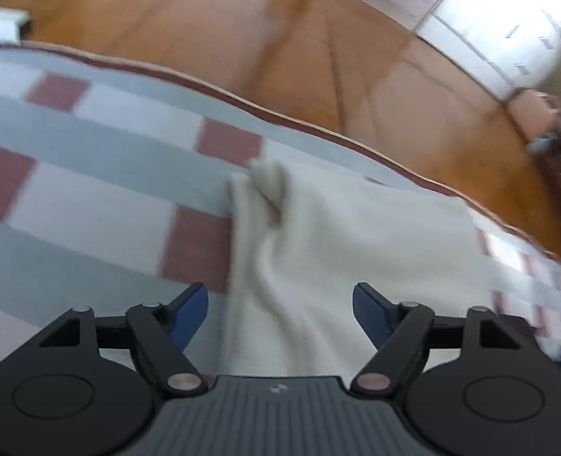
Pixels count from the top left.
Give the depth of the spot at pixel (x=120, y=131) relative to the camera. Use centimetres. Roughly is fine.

About 26 centimeters.

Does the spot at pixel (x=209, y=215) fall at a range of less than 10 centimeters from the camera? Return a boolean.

False

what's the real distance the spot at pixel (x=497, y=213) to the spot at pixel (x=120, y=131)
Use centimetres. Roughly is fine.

About 67 centimeters.

